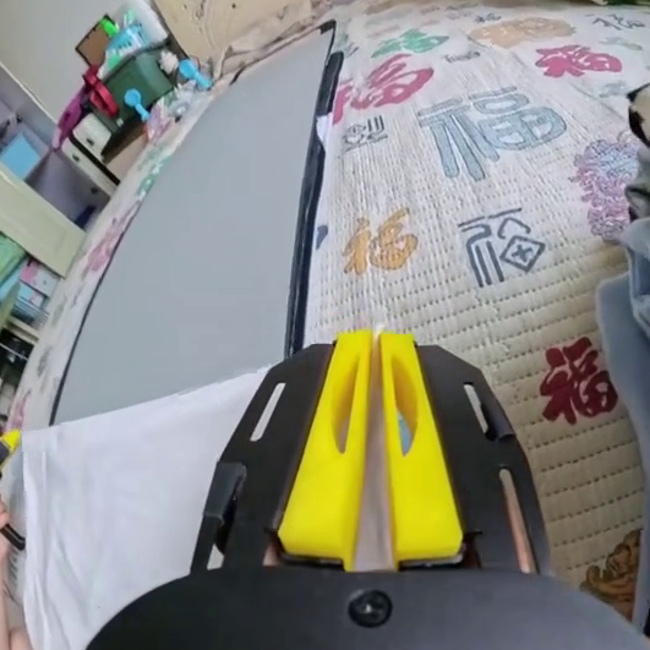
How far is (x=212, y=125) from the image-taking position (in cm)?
149.9

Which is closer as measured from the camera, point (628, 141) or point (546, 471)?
point (546, 471)

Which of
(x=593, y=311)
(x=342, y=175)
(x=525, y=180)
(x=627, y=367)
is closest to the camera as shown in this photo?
(x=627, y=367)

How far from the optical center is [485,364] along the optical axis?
0.381 metres

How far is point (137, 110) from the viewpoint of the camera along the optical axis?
117.26 inches

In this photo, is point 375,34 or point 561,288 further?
point 375,34

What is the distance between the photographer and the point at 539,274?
396 millimetres

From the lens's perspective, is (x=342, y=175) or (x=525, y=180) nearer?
(x=525, y=180)

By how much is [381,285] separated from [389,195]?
0.206m

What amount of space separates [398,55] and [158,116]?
2512 mm

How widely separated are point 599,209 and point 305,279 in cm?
48.3

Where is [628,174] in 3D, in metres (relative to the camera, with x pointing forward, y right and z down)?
(0.377, 0.459, -0.246)

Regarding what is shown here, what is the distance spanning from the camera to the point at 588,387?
12.03 inches

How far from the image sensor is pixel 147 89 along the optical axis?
288.3 centimetres

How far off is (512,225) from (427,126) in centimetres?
36.8

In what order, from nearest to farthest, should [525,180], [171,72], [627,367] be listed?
[627,367] < [525,180] < [171,72]

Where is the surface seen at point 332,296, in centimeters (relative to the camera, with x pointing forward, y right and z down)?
(55.2, 1.1, -4.5)

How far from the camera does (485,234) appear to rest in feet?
1.535

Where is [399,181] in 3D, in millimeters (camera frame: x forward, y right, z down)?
(615, 134, -271)

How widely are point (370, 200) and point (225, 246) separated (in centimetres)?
33.6

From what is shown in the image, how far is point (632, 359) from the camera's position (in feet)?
0.786

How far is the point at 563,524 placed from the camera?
0.258 meters

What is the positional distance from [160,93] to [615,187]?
3.963m
